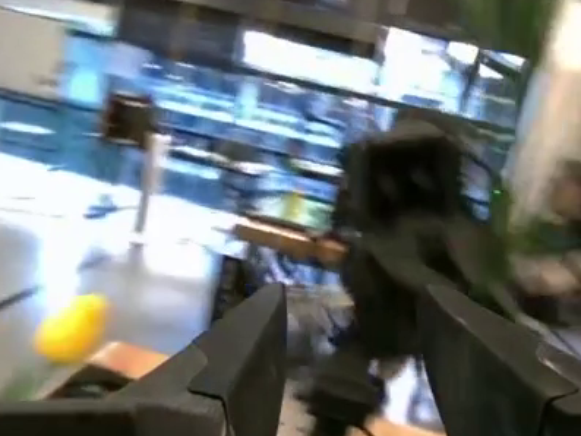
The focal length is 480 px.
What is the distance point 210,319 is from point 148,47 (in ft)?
9.09

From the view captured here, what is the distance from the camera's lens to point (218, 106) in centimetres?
436.3

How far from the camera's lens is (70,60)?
4.38 meters

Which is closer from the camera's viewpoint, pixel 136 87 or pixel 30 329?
pixel 30 329

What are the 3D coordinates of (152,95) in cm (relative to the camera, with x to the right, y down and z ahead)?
(-124.9, -111.3, 438.5)

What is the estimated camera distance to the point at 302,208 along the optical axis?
8.070 feet

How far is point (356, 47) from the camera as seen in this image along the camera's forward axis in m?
4.24

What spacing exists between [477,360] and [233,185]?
14.382 ft

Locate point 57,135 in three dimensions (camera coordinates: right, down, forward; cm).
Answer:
(-215.6, -76.7, 448.3)

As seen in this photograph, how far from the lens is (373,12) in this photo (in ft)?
13.72

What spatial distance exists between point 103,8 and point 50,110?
104.1 centimetres

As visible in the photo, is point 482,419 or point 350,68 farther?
point 350,68

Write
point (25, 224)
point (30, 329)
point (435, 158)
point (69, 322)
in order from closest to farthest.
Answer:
point (435, 158)
point (69, 322)
point (30, 329)
point (25, 224)

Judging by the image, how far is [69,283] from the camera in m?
3.07

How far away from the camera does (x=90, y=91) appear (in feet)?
14.42

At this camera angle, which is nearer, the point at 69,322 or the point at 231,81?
the point at 69,322

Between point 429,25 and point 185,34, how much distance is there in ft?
7.17

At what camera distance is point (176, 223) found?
4.45m

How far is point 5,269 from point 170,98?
205.9 centimetres

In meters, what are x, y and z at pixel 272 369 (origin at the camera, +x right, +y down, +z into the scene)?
(-0.003, 0.027, 0.085)

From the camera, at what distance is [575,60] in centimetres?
389.4

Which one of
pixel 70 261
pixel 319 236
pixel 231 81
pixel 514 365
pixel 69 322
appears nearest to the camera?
pixel 514 365

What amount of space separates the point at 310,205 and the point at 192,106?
2263 millimetres
